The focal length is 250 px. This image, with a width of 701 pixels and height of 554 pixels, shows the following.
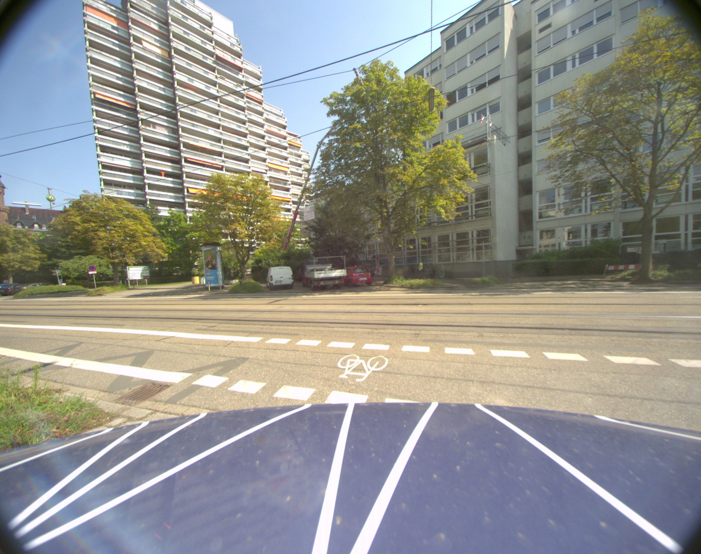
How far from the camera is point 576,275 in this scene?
678 inches

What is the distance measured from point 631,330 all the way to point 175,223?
47.4 metres

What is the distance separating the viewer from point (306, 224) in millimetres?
37164

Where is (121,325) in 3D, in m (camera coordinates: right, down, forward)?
(-7.92, 1.56, 8.47)

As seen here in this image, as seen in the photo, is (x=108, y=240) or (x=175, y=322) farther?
(x=108, y=240)

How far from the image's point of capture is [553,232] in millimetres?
27766

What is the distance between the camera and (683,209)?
62.9 ft

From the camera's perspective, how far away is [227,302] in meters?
13.4

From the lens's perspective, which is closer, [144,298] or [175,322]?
[175,322]

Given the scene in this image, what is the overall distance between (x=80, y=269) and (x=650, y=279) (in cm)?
6043

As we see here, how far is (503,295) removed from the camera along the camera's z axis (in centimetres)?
994

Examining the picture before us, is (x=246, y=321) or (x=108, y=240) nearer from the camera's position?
(x=246, y=321)

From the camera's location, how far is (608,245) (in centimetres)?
1750

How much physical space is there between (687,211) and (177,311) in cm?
3517

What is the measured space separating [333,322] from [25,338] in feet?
30.5

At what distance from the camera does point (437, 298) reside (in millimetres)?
9867

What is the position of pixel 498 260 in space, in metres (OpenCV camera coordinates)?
(12.62, -1.66, 21.16)

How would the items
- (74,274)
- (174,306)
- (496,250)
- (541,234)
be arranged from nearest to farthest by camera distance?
(174,306) < (496,250) < (541,234) < (74,274)

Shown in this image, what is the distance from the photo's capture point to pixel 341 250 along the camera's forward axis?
2151 cm

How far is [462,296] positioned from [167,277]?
44260 millimetres

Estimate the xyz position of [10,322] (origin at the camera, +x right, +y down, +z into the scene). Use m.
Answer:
(-14.27, 1.80, 10.28)

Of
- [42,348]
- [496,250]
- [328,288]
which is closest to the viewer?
[42,348]

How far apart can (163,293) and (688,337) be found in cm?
2957
